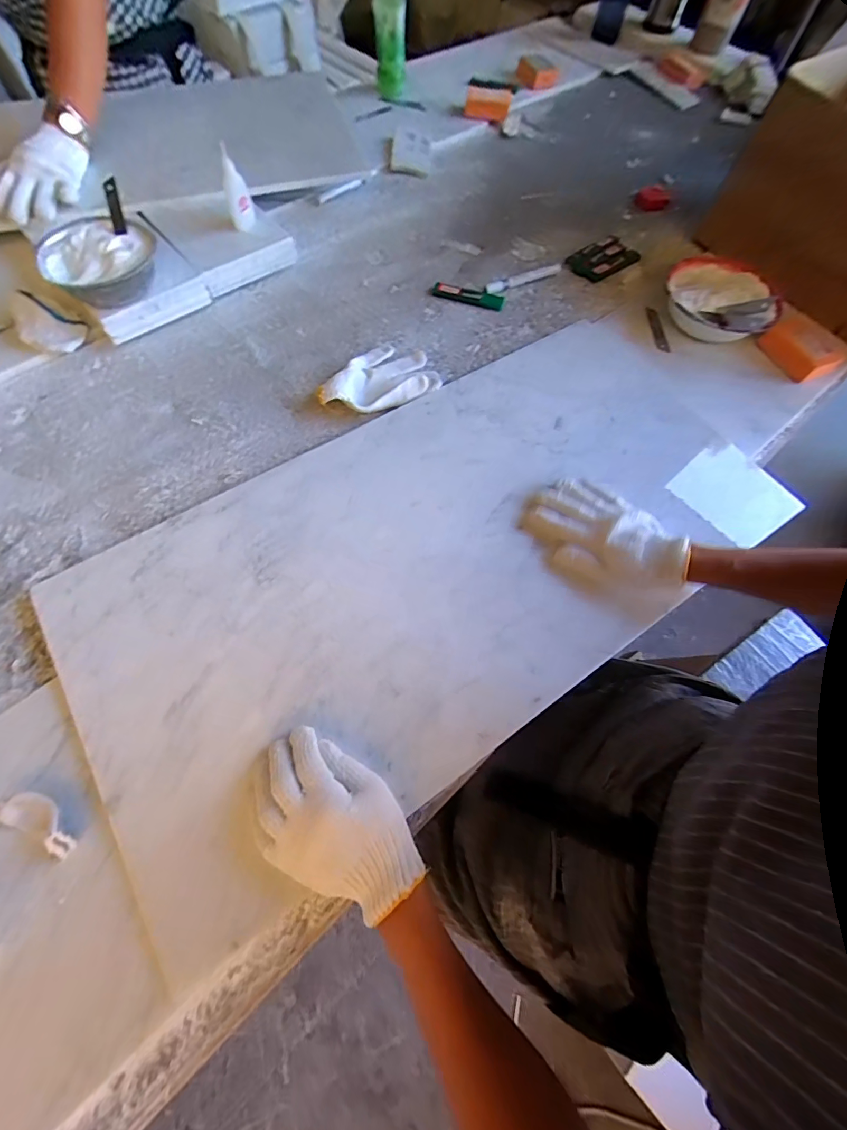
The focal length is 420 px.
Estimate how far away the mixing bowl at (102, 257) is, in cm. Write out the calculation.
Edges: (35, 262), (154, 262)
Real size parallel to the image plane ≈ 16.4 cm
Size in pixels = 154 − 35 = 119 px
Depth = focal length × real size / size in pixels = 420 × 16.4 / 119 = 57.9 cm
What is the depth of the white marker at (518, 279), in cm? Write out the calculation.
Edges: (486, 292), (562, 268)
Real size parallel to the image plane ≈ 13.1 cm
Size in pixels = √((562 − 486)² + (292 − 268)²) = 80 px
Depth = focal length × real size / size in pixels = 420 × 13.1 / 80 = 68.8 cm
